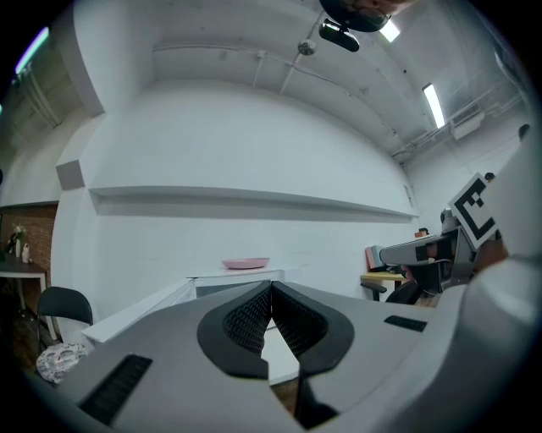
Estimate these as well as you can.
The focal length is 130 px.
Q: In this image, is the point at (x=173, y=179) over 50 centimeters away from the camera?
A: Yep.
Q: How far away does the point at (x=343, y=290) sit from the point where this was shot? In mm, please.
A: 1035 millimeters.
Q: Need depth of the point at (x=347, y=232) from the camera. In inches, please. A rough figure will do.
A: 48 inches.
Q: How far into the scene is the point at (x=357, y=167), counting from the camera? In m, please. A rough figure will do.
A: 1.41 meters.
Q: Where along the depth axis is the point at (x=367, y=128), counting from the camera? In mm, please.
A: 1799 millimeters.
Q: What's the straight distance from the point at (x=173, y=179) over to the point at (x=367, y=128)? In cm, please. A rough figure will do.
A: 311 centimeters.
